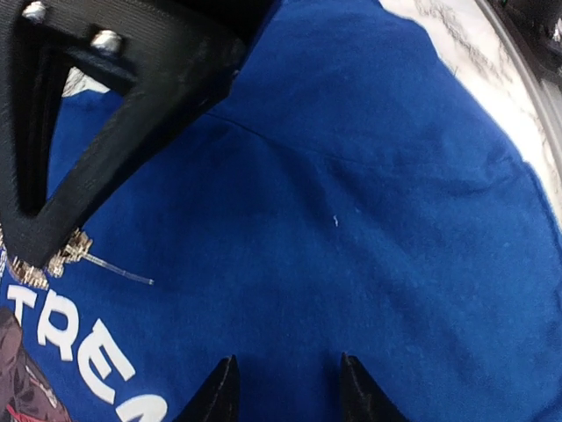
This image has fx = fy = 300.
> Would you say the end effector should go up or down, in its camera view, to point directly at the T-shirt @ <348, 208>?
Needs to go up.
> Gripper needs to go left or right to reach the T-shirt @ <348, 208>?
Easy: right.
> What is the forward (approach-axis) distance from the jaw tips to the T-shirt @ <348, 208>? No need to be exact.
Close to 0.05 metres.
